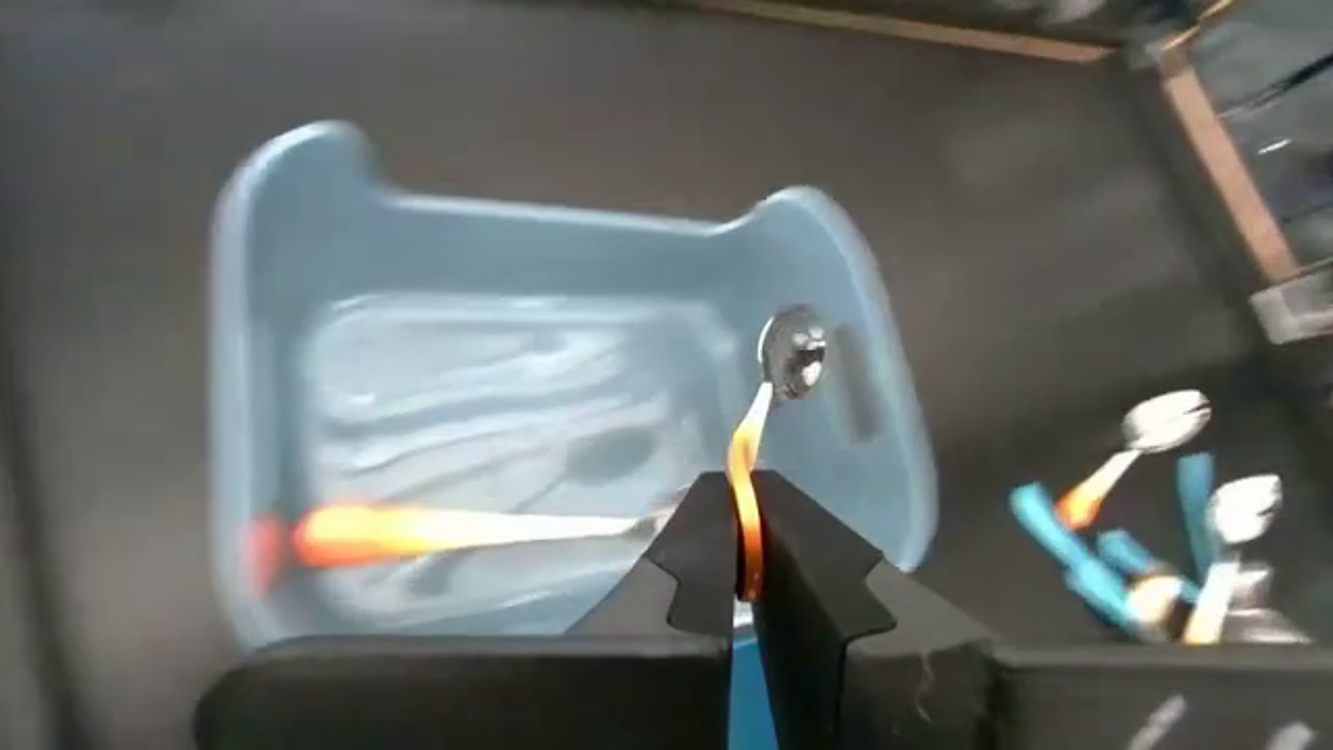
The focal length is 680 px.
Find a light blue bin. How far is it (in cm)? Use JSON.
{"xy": [484, 353], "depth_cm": 25.2}
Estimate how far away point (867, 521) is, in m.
0.242
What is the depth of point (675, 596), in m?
0.065
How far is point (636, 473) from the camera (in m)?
0.267
